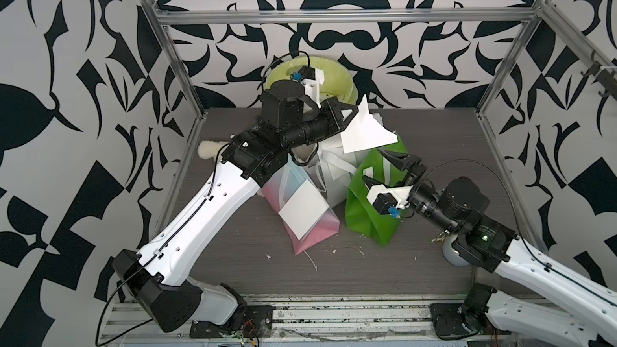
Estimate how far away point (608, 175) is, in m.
0.711
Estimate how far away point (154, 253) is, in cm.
40.3
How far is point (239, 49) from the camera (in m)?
1.067
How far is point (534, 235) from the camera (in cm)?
95.4
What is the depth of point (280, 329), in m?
0.741
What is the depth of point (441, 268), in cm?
84.2
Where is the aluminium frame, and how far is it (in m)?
(411, 312), 0.767 m
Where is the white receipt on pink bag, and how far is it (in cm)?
(303, 209), 78.3 cm
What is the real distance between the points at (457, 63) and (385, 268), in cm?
78.0
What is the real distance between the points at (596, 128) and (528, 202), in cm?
35.6
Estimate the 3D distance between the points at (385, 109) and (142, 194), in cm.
94.6
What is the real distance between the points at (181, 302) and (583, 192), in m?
0.953
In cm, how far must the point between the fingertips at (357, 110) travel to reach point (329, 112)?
10.6
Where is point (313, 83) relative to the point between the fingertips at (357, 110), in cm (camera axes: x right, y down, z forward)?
-9.4, -4.9, -5.0
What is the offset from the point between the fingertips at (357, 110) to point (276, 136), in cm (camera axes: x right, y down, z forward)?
-14.9, 5.9, -15.4
